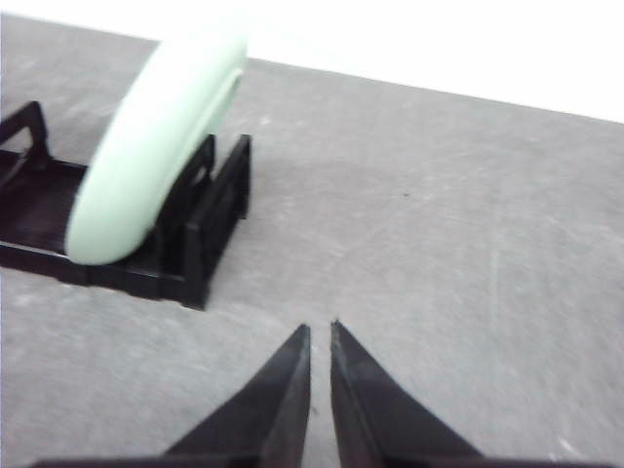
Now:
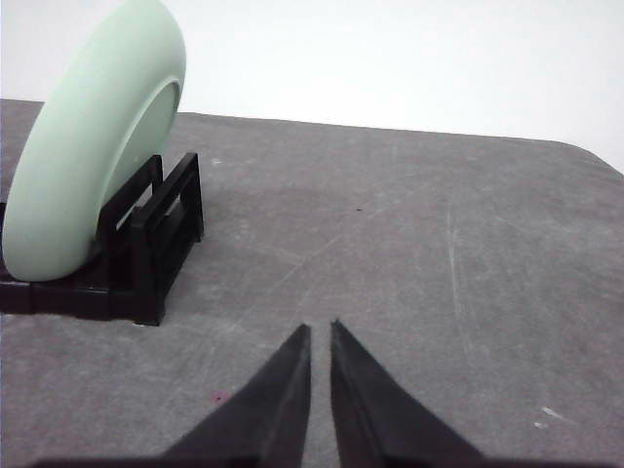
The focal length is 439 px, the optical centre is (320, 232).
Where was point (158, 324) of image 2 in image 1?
[203, 309]
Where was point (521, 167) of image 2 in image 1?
[584, 154]
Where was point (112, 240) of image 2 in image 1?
[166, 231]
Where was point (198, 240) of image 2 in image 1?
[243, 217]
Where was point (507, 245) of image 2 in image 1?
[554, 252]
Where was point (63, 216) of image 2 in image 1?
[124, 222]
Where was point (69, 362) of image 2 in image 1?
[123, 341]
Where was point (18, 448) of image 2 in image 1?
[77, 426]
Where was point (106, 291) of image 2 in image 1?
[158, 275]
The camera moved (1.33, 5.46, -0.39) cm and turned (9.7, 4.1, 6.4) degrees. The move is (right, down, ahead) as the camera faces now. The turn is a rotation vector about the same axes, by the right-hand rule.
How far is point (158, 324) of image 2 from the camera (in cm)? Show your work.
Same point in image 1: (203, 309)
Lens distortion: small
Corrected for the turn = (203, 309) rotated by (-9.7, -4.1, -6.4) degrees = (176, 407)
Shift in y = 407 - 324 = 83 px
Pixels from centre = 407 - 232 = 175 px
Depth = (focal length × move down - pixels from centre × move ahead) / shift = (439 × 5.46 - 175 × (-0.39)) / 83 = (2396.94 - (-68.25)) / 83 = 2465.19 / 83 = 29.7 cm
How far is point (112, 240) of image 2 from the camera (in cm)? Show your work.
Same point in image 1: (166, 231)
Lens distortion: small
Corrected for the turn = (166, 231) rotated by (-9.7, -4.1, -6.4) degrees = (132, 327)
Shift in y = 327 - 240 = 87 px
Pixels from centre = 327 - 232 = 95 px
Depth = (focal length × move down - pixels from centre × move ahead) / shift = (439 × 5.46 - 95 × (-0.39)) / 87 = (2396.94 - (-37.05)) / 87 = 2433.99 / 87 = 28.0 cm
